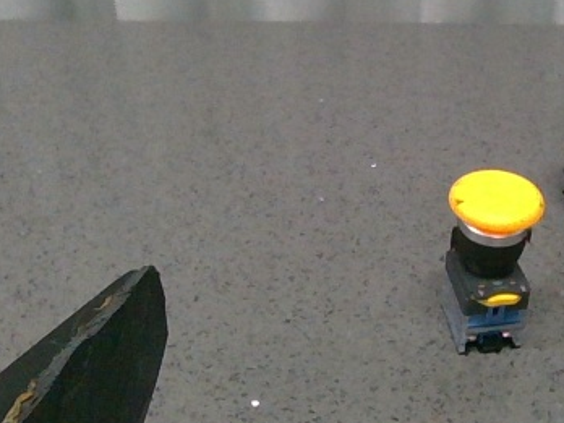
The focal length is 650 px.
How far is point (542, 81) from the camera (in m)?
0.55
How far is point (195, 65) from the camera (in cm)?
57.7
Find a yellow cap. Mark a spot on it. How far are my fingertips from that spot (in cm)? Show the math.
Where the fingertips would meet: at (415, 282), depth: about 10.2 cm
Yellow cap: at (498, 201), depth: about 26.6 cm
Ahead = object depth - fingertip depth = 26.6 - 10.2 = 16.4 cm
Right of the fingertips: about 4.8 cm
Down from the fingertips: about 0.2 cm
Distance = sqrt(ahead^2 + right^2 + down^2) = sqrt(16.4^2 + 4.8^2 + 0.2^2) = 17.1 cm
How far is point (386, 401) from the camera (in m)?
0.27
